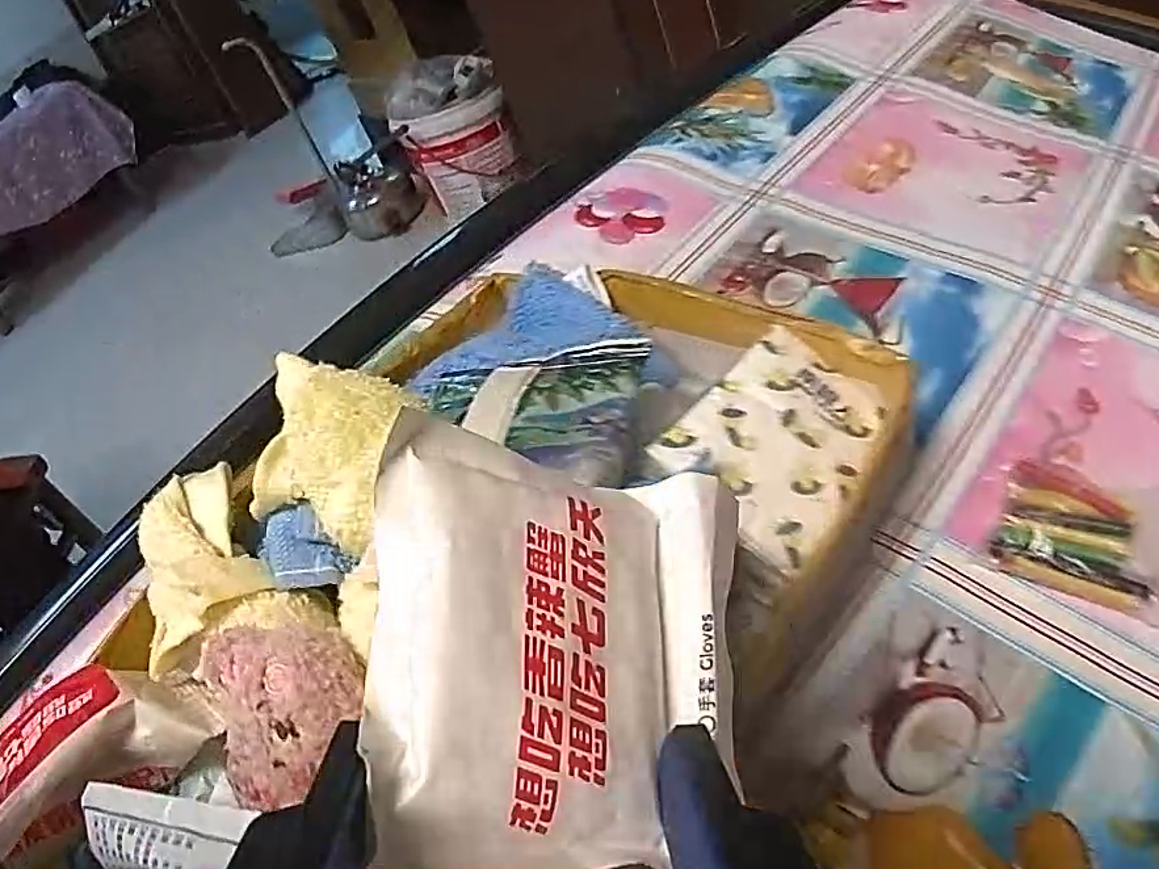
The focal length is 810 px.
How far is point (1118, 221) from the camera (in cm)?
27.4
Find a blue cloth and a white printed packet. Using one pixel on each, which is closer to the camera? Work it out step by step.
Blue cloth: at (294, 549), depth ≈ 24.7 cm
White printed packet: at (549, 620), depth ≈ 12.8 cm
Depths: 12.8 < 24.7
Closer: white printed packet
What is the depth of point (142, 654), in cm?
26.8
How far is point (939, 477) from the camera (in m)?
0.236
